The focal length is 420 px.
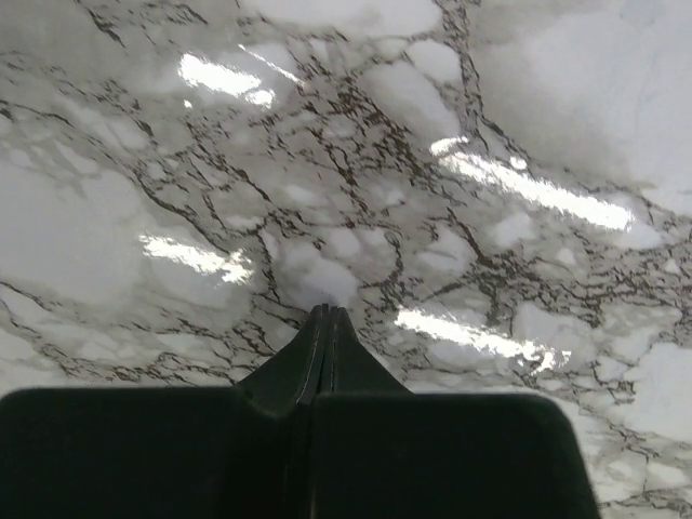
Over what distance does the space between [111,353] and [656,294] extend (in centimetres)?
20.4

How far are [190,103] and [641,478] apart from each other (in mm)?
239

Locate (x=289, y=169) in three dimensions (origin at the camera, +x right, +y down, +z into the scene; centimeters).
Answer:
(-1.9, -3.1, 13.6)

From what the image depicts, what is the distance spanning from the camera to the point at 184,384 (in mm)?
159

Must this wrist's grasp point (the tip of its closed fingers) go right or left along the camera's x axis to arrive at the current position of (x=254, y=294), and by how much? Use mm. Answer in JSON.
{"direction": "left", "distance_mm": 27}

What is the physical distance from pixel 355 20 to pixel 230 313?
0.103 m

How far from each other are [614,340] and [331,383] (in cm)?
13.5

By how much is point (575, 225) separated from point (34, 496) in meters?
0.159

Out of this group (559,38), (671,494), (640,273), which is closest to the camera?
(559,38)

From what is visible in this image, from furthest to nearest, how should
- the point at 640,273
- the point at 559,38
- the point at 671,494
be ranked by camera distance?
the point at 671,494 → the point at 640,273 → the point at 559,38

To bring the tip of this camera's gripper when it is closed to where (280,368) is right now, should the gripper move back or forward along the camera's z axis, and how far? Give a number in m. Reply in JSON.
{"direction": "back", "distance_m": 0.059}

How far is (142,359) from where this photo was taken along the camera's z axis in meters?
0.155

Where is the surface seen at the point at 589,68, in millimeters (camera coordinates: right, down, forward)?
(75, -61, 131)

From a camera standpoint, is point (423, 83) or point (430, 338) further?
point (430, 338)

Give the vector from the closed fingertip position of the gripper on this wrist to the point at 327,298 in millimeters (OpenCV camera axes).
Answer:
(-1, -7, 2)

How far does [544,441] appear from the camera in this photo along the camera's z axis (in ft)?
0.101

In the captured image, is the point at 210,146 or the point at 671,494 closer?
the point at 210,146

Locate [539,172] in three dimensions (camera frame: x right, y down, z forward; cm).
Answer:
(6.4, -3.1, 14.1)

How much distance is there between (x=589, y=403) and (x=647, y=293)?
51mm

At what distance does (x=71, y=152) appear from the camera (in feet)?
0.428

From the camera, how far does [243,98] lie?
128 millimetres

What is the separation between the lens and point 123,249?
0.463 ft

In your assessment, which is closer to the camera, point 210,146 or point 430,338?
point 210,146

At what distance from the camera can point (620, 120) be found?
137 millimetres

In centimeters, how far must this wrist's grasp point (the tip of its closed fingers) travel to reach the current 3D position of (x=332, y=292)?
0.9

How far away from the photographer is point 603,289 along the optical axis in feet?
0.513

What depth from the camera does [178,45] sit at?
123 millimetres
